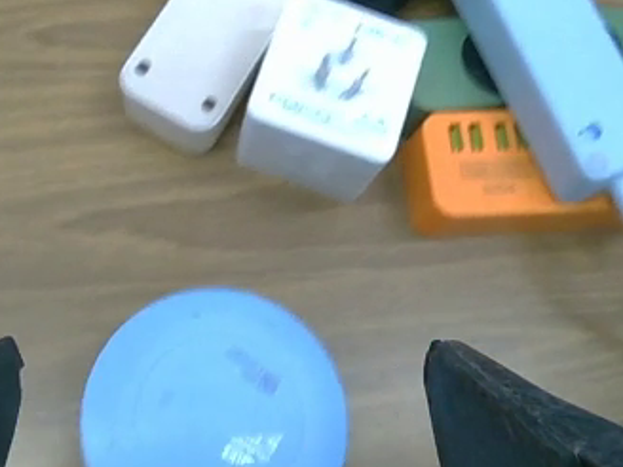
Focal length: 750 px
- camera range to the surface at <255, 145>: 309 millimeters
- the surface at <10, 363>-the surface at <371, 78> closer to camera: the surface at <10, 363>
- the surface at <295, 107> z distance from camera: 288 millimeters
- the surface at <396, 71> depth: 300 millimeters
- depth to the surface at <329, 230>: 339 millimeters
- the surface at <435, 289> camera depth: 341 millimeters
